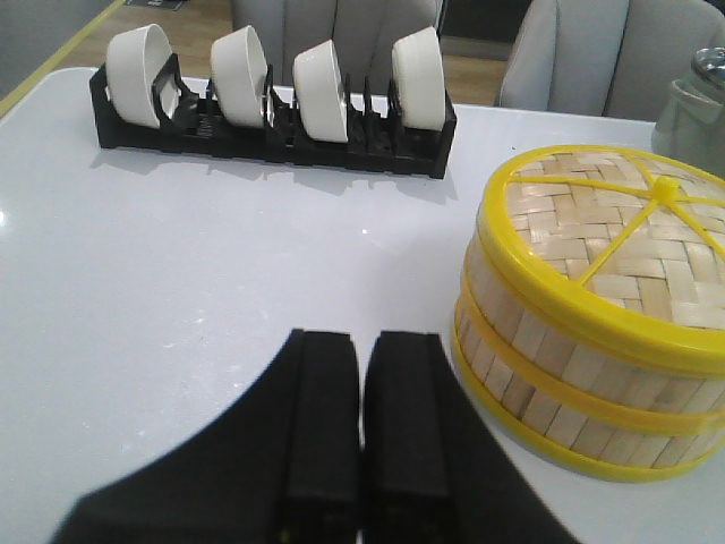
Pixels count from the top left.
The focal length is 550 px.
Q: Let me know the depth of pixel column 381, row 387. Give it in millimetres. Roughly is fine. Number only.
A: 96
Q: Please report the distance between the lens and pixel column 400, row 222. Give it in millimetres. Roughly is fine. Number only.
A: 600
Q: Pixel column 238, row 321 or pixel column 296, row 478, farther from camera?
A: pixel column 238, row 321
Q: What's the camera depth reading for pixel column 114, row 125 in millimetres? Roughly is fine. Number only.
A: 630
Q: Which has the larger distance to the camera, pixel column 338, row 192 or pixel column 698, row 423?
A: pixel column 338, row 192
Q: Checking: how far is pixel column 400, row 222 from pixel column 338, row 192 in millimetres? Roughly is fine. Number only.
A: 84
Q: distance pixel column 381, row 387 and pixel column 698, row 423
Give it in millimetres. Roughly is fine. Number only.
A: 338
